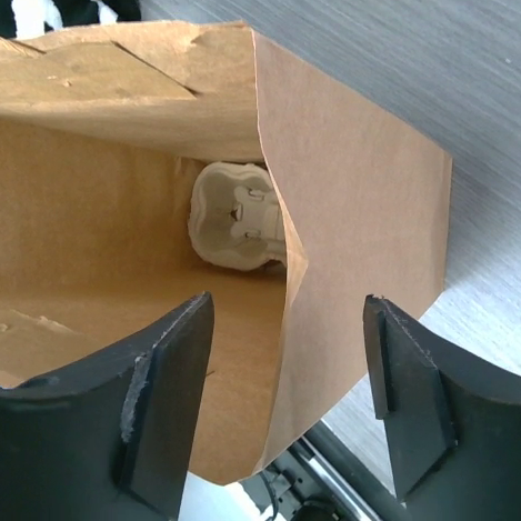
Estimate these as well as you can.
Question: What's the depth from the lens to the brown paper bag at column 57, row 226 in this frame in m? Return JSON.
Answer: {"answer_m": 0.332}

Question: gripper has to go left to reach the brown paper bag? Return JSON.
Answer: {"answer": true}

